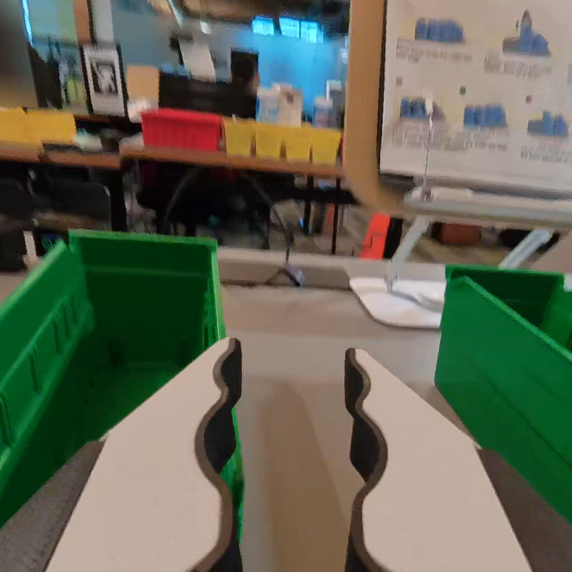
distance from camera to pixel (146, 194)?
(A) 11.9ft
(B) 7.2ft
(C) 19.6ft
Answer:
B
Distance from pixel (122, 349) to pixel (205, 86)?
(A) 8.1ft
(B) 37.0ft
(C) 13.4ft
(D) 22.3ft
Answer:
A
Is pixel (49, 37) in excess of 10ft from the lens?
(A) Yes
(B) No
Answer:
A
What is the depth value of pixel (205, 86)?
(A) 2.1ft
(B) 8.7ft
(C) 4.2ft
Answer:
B
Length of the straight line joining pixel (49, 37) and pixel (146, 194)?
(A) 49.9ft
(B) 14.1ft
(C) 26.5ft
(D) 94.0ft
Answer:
B
